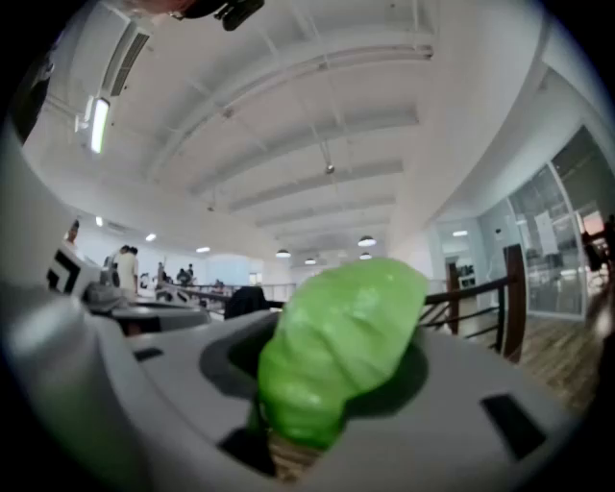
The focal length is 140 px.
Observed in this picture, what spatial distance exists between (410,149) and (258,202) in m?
4.286

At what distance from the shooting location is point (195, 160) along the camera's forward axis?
2.467m

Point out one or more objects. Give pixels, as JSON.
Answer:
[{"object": "vegetable", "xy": [341, 336]}]

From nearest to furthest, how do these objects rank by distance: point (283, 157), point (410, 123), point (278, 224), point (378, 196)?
1. point (410, 123)
2. point (283, 157)
3. point (378, 196)
4. point (278, 224)

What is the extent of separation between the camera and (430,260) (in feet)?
9.363

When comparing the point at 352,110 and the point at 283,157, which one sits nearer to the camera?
the point at 352,110

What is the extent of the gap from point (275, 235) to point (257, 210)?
5.746ft

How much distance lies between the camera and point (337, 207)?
4.934 m

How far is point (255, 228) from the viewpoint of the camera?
18.461 ft

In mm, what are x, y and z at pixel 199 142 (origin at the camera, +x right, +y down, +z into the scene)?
(-2177, -1925, 2069)

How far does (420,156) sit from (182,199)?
6.170 meters

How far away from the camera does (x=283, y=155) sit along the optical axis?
103.05 inches

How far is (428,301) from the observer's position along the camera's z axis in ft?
2.797

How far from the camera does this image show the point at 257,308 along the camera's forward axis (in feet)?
3.322

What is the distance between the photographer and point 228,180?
313.2cm

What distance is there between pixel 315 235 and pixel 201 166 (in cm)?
500.5

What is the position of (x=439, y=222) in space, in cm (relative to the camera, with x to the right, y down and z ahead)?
(335.2, -48.5, 300.4)

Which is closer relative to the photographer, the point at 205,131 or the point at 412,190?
the point at 205,131
